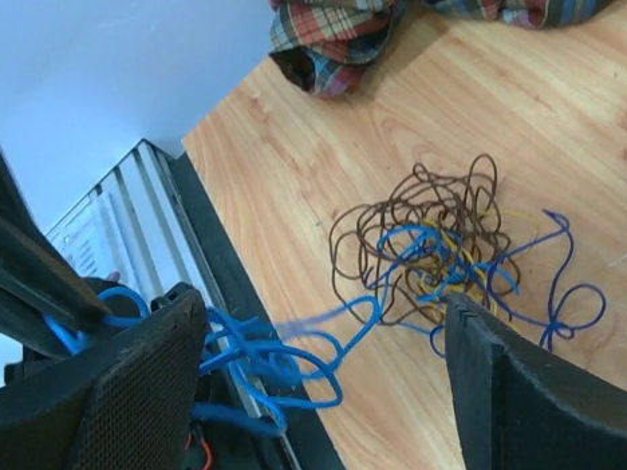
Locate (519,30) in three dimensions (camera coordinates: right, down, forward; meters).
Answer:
(0.154, -0.153, 0.418)

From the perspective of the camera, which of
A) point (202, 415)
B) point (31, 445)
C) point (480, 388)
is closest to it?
point (31, 445)

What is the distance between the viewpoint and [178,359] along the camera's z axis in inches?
4.97

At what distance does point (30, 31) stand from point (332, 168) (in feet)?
0.986

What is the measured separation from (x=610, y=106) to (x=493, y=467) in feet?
1.069

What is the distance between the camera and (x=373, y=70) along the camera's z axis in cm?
48.6

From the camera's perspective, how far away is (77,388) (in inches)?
3.38

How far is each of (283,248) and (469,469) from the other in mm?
351

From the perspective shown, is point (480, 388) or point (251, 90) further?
point (251, 90)

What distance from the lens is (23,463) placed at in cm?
6.7

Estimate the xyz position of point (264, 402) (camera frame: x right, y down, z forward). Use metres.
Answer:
(-0.034, 0.119, 0.413)

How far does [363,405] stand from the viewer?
0.370 m

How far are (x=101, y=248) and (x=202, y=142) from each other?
15.0 cm

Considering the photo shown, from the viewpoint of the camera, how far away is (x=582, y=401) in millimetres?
77

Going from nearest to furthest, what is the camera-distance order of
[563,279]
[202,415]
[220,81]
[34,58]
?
[563,279] < [202,415] < [34,58] < [220,81]

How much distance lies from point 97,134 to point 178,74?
0.107m

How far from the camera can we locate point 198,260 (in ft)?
1.710

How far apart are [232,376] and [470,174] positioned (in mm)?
227

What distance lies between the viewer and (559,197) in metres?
0.350

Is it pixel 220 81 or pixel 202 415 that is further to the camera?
pixel 220 81

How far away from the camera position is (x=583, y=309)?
31.6 centimetres

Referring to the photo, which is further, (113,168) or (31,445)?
(113,168)

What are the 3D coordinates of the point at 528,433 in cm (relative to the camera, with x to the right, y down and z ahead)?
(3.1, 2.8, 8.0)
